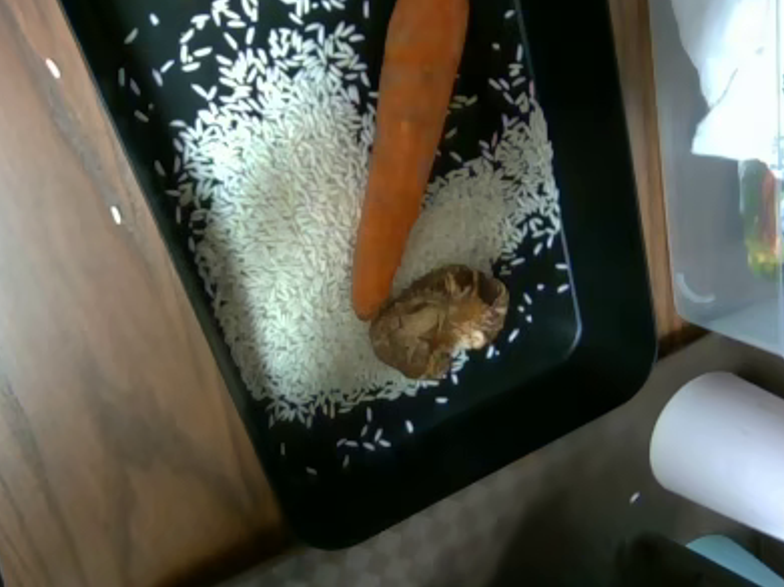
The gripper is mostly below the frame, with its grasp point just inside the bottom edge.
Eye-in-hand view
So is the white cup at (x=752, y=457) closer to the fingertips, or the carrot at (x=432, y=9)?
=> The carrot.
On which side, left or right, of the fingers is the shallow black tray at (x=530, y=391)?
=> Right.
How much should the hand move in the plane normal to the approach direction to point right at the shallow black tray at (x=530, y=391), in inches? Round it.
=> Right by 4 in and down by 4 in.
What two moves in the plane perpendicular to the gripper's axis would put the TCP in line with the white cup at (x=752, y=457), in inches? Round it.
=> Right by 9 in and down by 5 in.
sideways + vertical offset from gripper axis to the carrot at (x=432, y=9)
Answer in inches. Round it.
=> Right by 2 in and up by 3 in.
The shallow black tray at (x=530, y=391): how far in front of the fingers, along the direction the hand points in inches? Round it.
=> 8 in.
